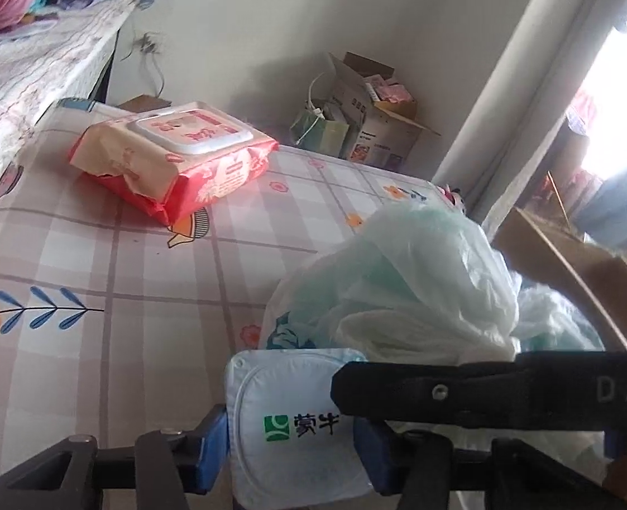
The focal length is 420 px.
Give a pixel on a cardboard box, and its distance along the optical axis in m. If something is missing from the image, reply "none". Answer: 373,113, 1.635 meters
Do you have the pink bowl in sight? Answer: No.
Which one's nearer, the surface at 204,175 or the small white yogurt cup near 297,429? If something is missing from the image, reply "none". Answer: small white yogurt cup near 297,429
